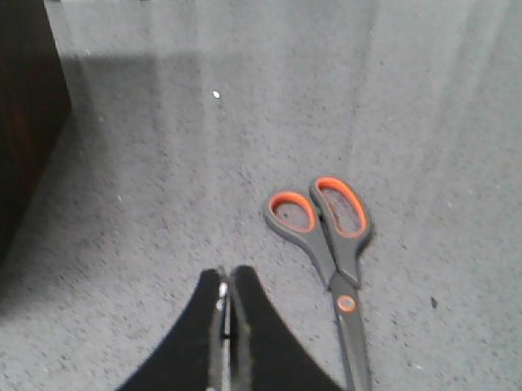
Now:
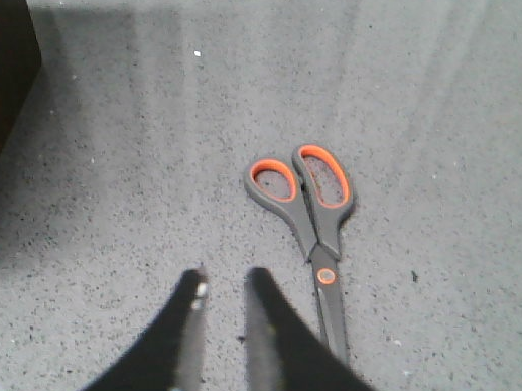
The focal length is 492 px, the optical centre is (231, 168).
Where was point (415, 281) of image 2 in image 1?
[435, 307]
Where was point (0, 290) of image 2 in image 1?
[34, 322]
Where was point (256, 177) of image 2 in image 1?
[275, 209]
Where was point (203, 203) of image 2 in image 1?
[224, 235]
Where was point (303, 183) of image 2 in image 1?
[321, 214]
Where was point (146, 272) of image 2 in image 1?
[172, 303]
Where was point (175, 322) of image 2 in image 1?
on the gripper
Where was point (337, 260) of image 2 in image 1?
[356, 288]
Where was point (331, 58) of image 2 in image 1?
[344, 94]
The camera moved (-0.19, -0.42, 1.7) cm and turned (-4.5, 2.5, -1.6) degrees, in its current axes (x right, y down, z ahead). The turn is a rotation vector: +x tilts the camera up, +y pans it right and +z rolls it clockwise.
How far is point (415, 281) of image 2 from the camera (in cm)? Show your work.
In image 1: (435, 307)
Lens distortion: small
Corrected for the turn = (435, 307) rotated by (4.5, -2.5, 1.6) degrees = (403, 269)
Shift in x = 403 − 415 = -12 px
Pixels from centre = 403 − 231 = 172 px
Depth = (focal length × move right − pixels from centre × move ahead) ÷ shift = (492 × (-0.19) − 172 × 1.7) ÷ (-12) = (-93.48 − 292.4) ÷ (-12) = -385.88 ÷ (-12) = 32.2 cm
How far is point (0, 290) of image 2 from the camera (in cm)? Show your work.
In image 1: (34, 322)
Lens distortion: small
Corrected for the turn = (34, 322) rotated by (4.5, -2.5, 1.6) degrees = (9, 277)
Shift in y = 277 − 290 = -13 px
Pixels from centre = 277 − 168 = 109 px
Depth = (focal length × move down − pixels from centre × move ahead) ÷ shift = (492 × (-0.42) − 109 × 1.7) ÷ (-13) = (-206.64 − 185.3) ÷ (-13) = -391.94 ÷ (-13) = 30.1 cm
